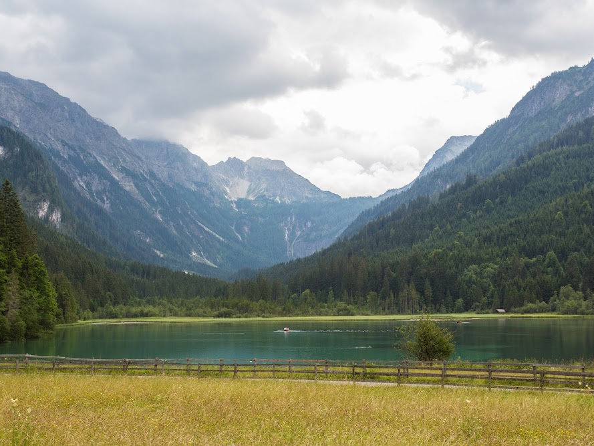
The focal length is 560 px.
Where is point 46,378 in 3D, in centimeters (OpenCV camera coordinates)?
(-1796, 1113, 3989)

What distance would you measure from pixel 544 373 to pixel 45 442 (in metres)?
31.5

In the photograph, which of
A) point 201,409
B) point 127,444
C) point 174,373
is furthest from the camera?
point 174,373

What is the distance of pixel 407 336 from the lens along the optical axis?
61533 mm

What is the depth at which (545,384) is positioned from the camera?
38631mm

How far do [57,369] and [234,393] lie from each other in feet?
81.5

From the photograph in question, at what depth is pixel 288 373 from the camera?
47.9m

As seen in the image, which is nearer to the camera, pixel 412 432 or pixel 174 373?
pixel 412 432

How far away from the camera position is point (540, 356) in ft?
236

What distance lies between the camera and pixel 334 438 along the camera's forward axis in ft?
65.2

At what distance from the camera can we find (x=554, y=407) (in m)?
27.1

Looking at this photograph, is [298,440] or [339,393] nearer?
[298,440]

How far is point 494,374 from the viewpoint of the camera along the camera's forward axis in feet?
146

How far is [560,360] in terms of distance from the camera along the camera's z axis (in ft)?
211

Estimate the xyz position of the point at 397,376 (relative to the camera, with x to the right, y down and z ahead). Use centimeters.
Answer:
(731, 1115, 4034)

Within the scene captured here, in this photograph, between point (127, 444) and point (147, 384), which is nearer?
point (127, 444)

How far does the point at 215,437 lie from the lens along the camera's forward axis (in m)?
19.8

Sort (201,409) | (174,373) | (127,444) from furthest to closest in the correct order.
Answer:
1. (174,373)
2. (201,409)
3. (127,444)

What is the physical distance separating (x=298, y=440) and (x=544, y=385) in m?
25.7

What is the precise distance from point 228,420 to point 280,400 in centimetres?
498

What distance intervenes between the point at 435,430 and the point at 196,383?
1903 cm

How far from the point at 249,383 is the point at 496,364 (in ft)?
83.3

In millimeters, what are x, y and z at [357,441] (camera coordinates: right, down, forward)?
(2089, 7599, 19342)
